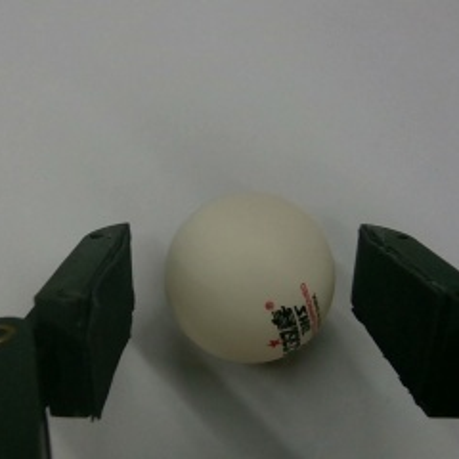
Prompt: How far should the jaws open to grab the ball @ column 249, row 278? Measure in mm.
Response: 36 millimeters

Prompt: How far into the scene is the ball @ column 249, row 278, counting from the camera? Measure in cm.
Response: 8.1 centimeters

